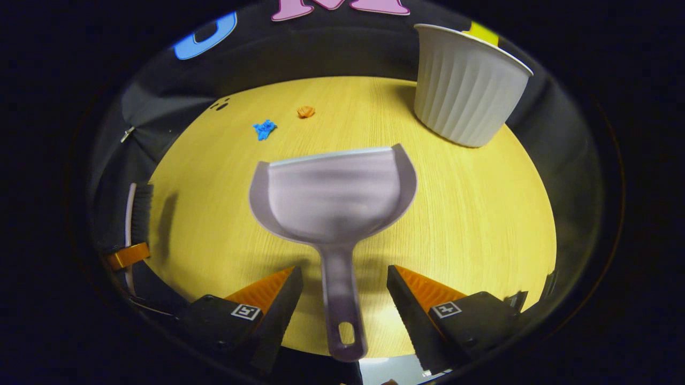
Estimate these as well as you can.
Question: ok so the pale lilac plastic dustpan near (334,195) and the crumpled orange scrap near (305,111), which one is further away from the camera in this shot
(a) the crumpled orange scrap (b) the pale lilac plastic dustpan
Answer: (a) the crumpled orange scrap

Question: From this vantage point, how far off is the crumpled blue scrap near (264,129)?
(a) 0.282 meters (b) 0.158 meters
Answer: (a) 0.282 meters

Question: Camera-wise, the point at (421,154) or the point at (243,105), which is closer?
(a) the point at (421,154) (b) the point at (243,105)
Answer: (a) the point at (421,154)

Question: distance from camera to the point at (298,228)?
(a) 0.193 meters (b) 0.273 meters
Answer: (a) 0.193 meters

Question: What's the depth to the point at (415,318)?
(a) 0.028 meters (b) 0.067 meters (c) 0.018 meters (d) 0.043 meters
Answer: (b) 0.067 meters

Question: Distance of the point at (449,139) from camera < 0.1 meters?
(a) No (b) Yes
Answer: (a) No

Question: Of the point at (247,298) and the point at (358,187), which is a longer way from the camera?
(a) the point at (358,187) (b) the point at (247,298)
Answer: (a) the point at (358,187)

